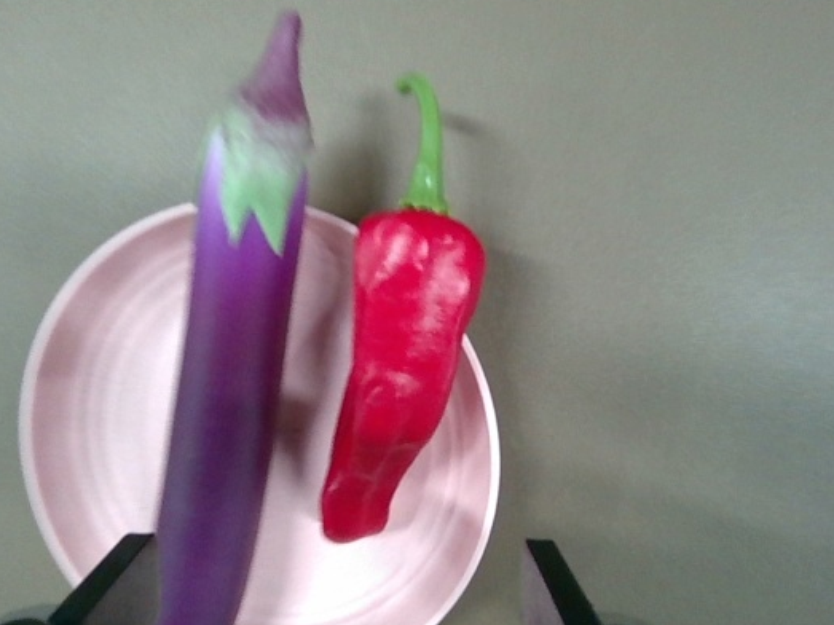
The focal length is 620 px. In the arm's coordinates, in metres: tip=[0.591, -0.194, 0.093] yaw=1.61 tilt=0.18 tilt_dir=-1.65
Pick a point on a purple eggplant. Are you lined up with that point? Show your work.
Purple eggplant: at (233, 413)
Spot straight below the gripper: (382, 498)
Gap right in the picture ≈ -0.049 m
Gap up in the picture ≈ 0.034 m
Picture right, in the arm's axes = (cos(yaw), sin(yaw)) = (cos(1.61), sin(1.61)) = (-0.039, 0.999)
Picture up, in the arm's axes = (-sin(yaw), cos(yaw)) = (-0.999, -0.039)
Move = gap right × picture right + gap up × picture up = -0.049 × (-0.039, 0.999) + 0.034 × (-0.999, -0.039) = (-0.032, -0.050) m
Target = tip + move = (0.591, -0.194) + (-0.032, -0.050) = (0.559, -0.244) m
Distance to move = √((-0.032)² + (-0.050)²) = 0.059 m
Lined up (within 0.02 m)? 0.059 ≥ 0.02, so no
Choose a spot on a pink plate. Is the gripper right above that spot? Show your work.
Pink plate: at (90, 413)
Spot straight below the gripper: (382, 498)
Gap right in the picture ≈ -0.135 m
Gap up in the picture ≈ 0.025 m
Picture right, in the arm's axes = (cos(yaw), sin(yaw)) = (cos(1.61), sin(1.61)) = (-0.039, 0.999)
Picture up, in the arm's axes = (-sin(yaw), cos(yaw)) = (-0.999, -0.039)
Move = gap right × picture right + gap up × picture up = -0.135 × (-0.039, 0.999) + 0.025 × (-0.999, -0.039) = (-0.020, -0.136) m
Target = tip + move = (0.591, -0.194) + (-0.020, -0.136) = (0.571, -0.330) m
Distance to move = √((-0.020)² + (-0.136)²) = 0.137 m
Lined up (within 0.02 m)? 0.137 ≥ 0.02, so no
